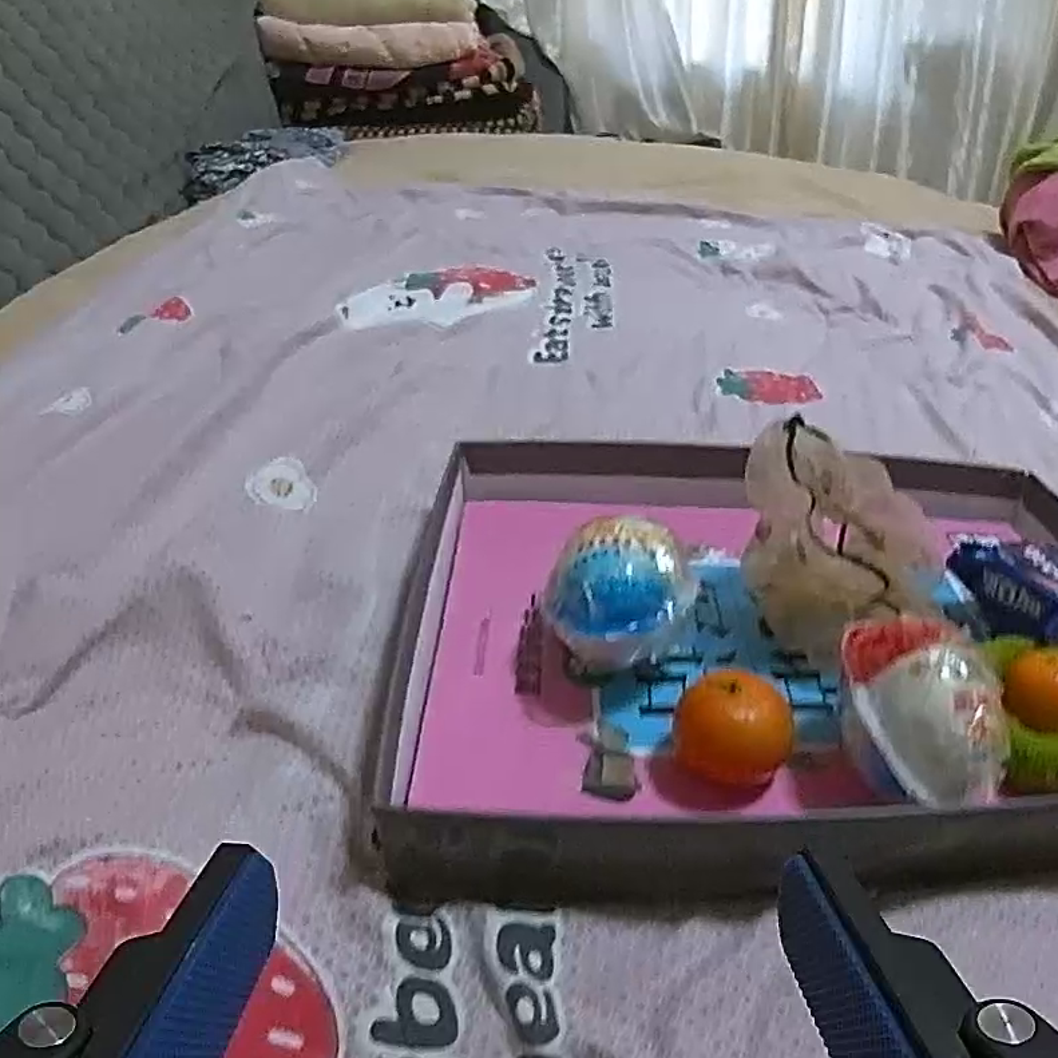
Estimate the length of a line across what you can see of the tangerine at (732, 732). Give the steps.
Physical span ≈ 3.9 cm
Endpoints: (678, 699), (786, 766)
Span in pixels = sqrt((786 - 678)^2 + (766 - 699)^2) = 127 px
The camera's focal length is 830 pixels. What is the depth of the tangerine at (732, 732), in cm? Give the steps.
Distance from the camera = focal length * physical span / span in pixels = 830 * 3.9 / 127 = 25.5 cm
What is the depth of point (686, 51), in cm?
218.3
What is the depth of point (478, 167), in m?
1.173
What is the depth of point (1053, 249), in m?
0.818
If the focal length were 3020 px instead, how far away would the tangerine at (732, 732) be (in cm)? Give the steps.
Distance from the camera = focal length * physical span / span in pixels = 3020 * 3.9 / 127 = 92.7 cm
